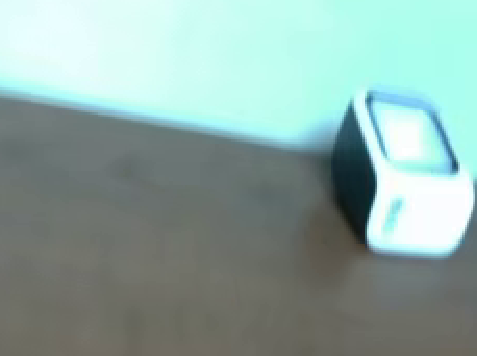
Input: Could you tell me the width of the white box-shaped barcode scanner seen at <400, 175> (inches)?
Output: Approximately 4 in
